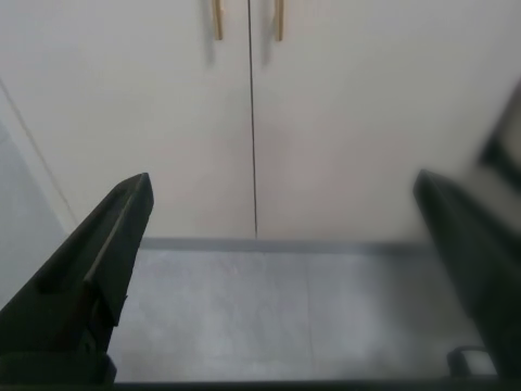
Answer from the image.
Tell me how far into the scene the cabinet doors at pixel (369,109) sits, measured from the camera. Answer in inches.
23.0 inches
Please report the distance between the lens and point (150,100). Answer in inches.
22.9 inches
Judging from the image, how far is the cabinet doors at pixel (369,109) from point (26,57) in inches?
21.5 inches
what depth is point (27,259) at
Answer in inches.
27.2 inches
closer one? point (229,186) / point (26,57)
Point (26,57)
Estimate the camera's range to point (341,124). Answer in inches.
23.7 inches
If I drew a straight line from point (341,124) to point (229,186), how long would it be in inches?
9.8 inches
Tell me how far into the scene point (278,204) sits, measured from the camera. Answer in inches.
29.5 inches
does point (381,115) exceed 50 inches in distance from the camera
Nope
